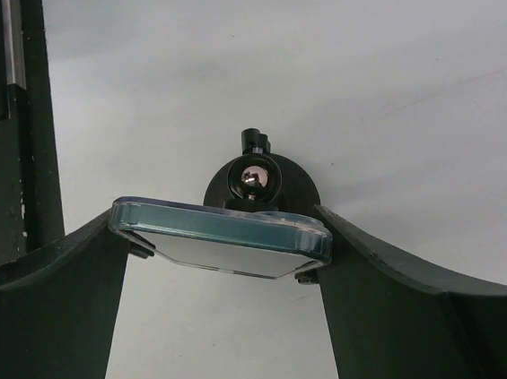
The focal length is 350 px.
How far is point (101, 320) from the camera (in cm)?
10.8
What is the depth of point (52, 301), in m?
0.08
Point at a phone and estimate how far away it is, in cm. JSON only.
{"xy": [270, 245], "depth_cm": 10.9}
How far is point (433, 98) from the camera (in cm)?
34.8
